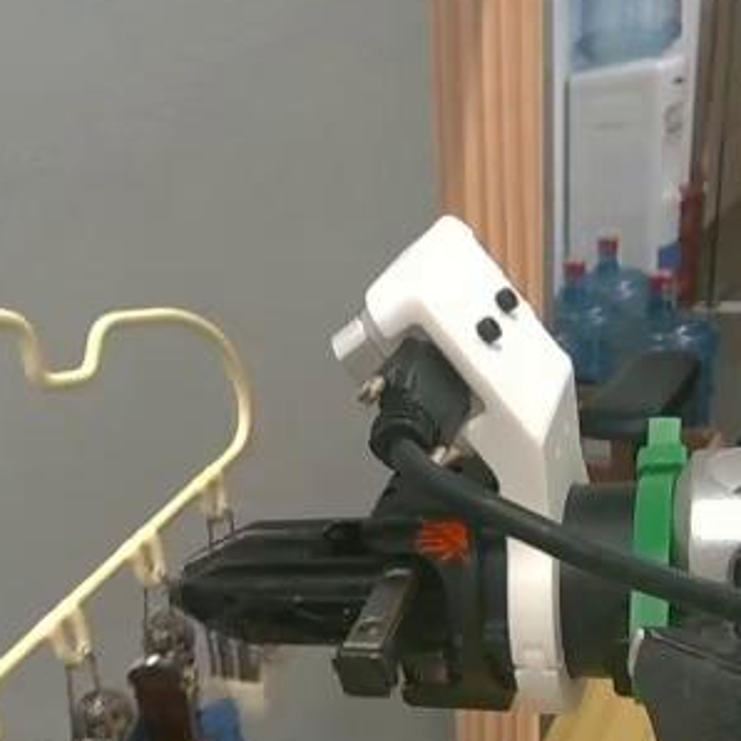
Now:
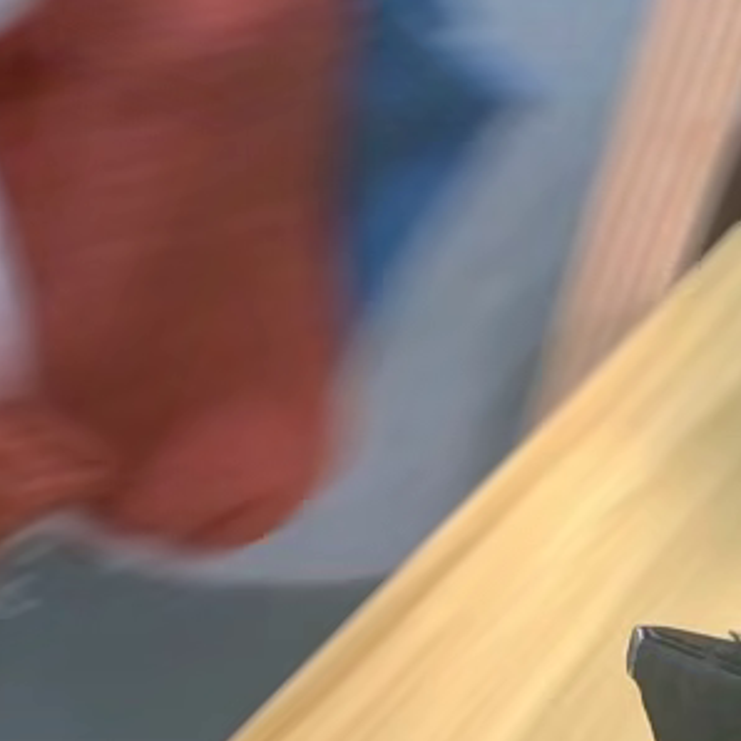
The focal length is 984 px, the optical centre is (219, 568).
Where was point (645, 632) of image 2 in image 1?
on the gripper
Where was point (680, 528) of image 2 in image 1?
out of view
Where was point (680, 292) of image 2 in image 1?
out of view
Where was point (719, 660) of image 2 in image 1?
on the gripper
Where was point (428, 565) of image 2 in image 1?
out of view
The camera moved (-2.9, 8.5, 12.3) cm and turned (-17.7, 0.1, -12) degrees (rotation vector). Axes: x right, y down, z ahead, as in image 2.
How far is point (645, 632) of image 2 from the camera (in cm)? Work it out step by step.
Same point in image 1: it moves with the camera, so can't triangulate
Depth by eye: about 10.5 cm
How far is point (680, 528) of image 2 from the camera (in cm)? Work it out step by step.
Same point in image 1: out of view, so can't triangulate
Depth by eye: about 32.3 cm
